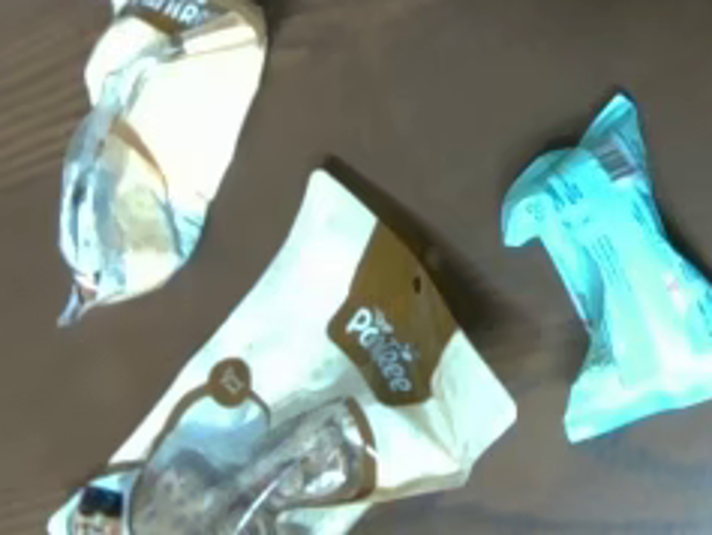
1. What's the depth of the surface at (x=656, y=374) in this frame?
371 mm
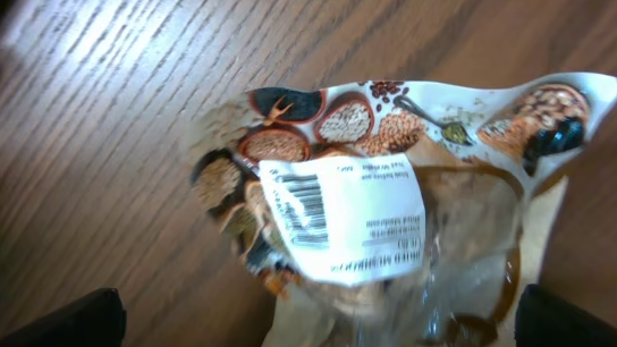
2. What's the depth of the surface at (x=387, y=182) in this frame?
115 mm
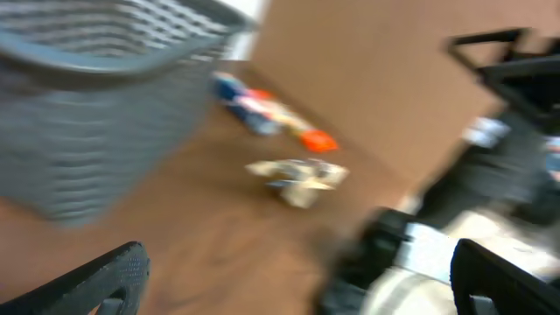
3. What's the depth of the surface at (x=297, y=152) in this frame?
800 mm
